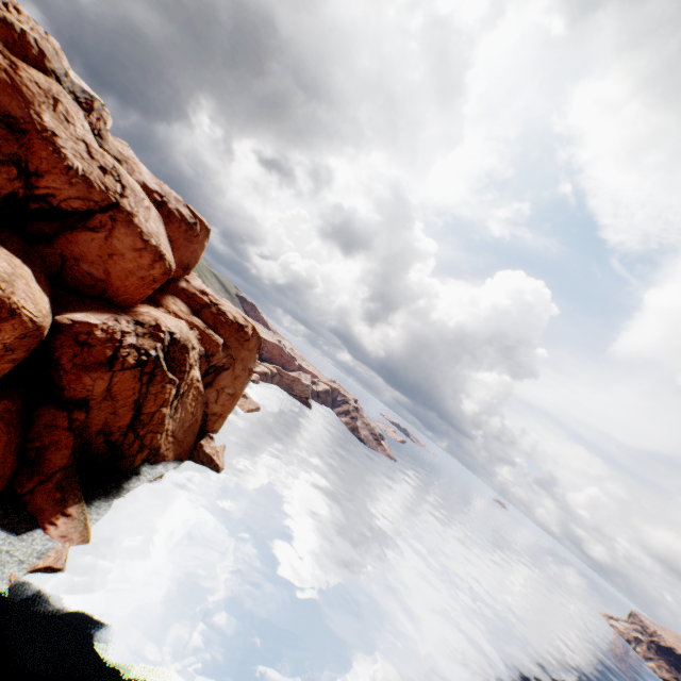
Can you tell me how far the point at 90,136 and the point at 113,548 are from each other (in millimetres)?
39566

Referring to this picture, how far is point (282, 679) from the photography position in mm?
28797

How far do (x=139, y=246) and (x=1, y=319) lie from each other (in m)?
15.4

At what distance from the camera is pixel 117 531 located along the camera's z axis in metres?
30.7

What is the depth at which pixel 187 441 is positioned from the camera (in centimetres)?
4800

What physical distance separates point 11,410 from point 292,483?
45794 millimetres

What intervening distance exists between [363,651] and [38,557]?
1319 inches

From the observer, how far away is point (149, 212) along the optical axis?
3897 cm

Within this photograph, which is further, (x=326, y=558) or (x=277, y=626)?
(x=326, y=558)

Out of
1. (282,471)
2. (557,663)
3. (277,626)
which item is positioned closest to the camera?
(277,626)

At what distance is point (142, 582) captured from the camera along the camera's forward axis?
92.2ft

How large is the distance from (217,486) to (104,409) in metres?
20.6

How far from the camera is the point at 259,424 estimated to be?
79812mm

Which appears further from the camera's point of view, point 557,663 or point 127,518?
point 557,663

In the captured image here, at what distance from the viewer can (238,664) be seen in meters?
27.5

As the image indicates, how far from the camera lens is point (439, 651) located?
156 ft

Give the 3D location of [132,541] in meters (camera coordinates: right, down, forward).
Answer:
(-18.86, 18.19, 30.88)

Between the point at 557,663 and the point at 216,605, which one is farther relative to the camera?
the point at 557,663

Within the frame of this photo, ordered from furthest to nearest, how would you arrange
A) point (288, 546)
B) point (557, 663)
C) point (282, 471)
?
1. point (557, 663)
2. point (282, 471)
3. point (288, 546)

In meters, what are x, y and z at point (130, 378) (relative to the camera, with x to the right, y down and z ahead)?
(-20.60, 3.70, 33.38)

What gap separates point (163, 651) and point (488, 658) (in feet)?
182

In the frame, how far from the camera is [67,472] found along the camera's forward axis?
29.0m

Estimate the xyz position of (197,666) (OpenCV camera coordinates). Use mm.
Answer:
(-10626, 24215, 25281)
